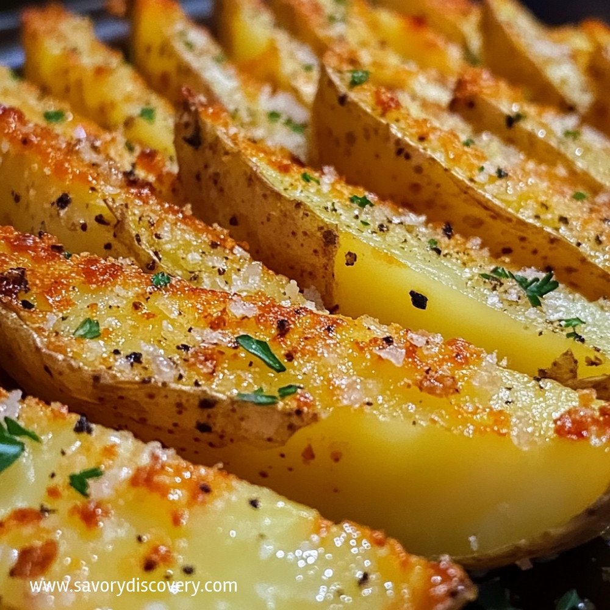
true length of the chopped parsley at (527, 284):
0.5 inches
